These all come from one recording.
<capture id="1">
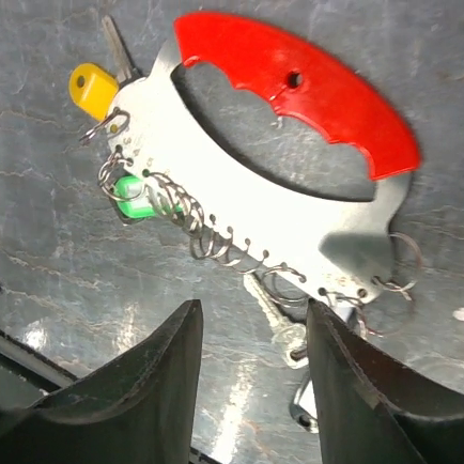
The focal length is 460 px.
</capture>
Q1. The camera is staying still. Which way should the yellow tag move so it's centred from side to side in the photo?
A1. right

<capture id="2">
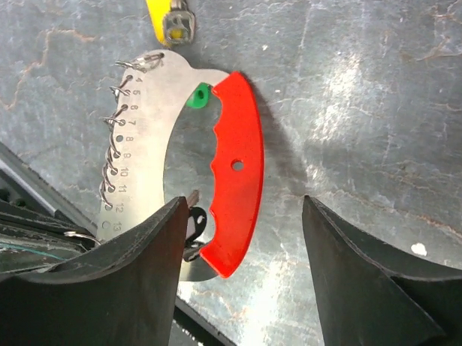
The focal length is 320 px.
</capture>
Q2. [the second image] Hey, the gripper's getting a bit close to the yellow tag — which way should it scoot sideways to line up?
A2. left

